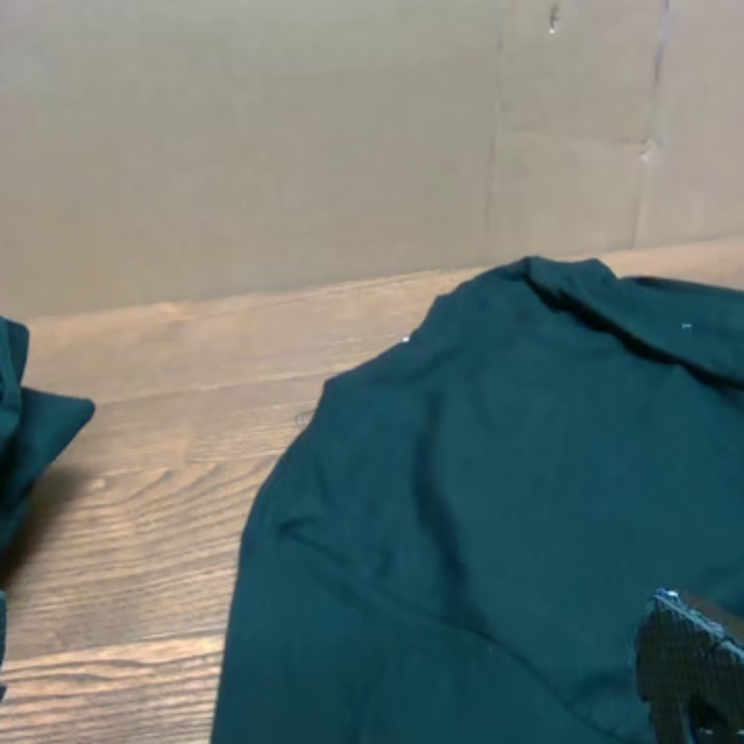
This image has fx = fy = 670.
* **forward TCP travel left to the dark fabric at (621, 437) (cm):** 25.0
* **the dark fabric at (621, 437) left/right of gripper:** right
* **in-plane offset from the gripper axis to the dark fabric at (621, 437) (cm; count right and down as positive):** [16.4, 12.4]
